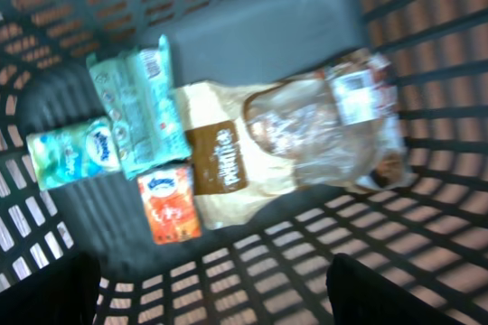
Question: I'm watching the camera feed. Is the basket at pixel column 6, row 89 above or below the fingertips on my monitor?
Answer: above

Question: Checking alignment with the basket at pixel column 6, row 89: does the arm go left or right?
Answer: left

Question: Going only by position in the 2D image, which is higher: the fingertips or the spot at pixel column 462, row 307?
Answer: the fingertips

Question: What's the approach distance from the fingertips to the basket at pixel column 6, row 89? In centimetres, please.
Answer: about 17.7cm

